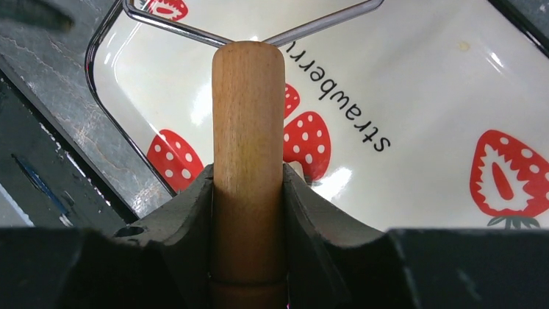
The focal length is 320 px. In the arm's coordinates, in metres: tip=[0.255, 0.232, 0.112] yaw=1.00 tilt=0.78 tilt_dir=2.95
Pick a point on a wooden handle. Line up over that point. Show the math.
Wooden handle: at (248, 257)
Going straight down, the gripper lands at: (297, 134)
Offset right in the picture: about 0.017 m, after correcting for the viewing angle (in raw pixels, the point is left of the landing spot)
Offset up in the picture: about -0.015 m
Picture right, in the arm's axes = (cos(yaw), sin(yaw)) = (cos(1.00), sin(1.00)) = (0.540, 0.841)
Picture up, in the arm's axes = (-sin(yaw), cos(yaw)) = (-0.841, 0.540)
Move = offset right * picture right + offset up * picture up = 0.017 * (0.540, 0.841) + (-0.015) * (-0.841, 0.540) = (0.022, 0.006) m
Target = tip + move = (0.255, 0.232) + (0.022, 0.006) = (0.277, 0.238) m
Length of the move = sqrt(0.022^2 + 0.006^2) = 0.023 m
Lined up before the move (within 0.02 m)? 0.023 >= 0.02, so no
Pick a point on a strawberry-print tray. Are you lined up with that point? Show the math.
Strawberry-print tray: at (425, 107)
Going straight down, the gripper lands at: (297, 134)
Offset right in the picture: about 0.086 m
Offset up in the picture: about 0.025 m
Picture right, in the arm's axes = (cos(yaw), sin(yaw)) = (cos(1.00), sin(1.00)) = (0.540, 0.841)
Picture up, in the arm's axes = (-sin(yaw), cos(yaw)) = (-0.841, 0.540)
Move = offset right * picture right + offset up * picture up = 0.086 * (0.540, 0.841) + 0.025 * (-0.841, 0.540) = (0.025, 0.086) m
Target = tip + move = (0.255, 0.232) + (0.025, 0.086) = (0.280, 0.318) m
Length of the move = sqrt(0.025^2 + 0.086^2) = 0.090 m
Lined up (within 0.02 m)? 0.090 >= 0.02, so no
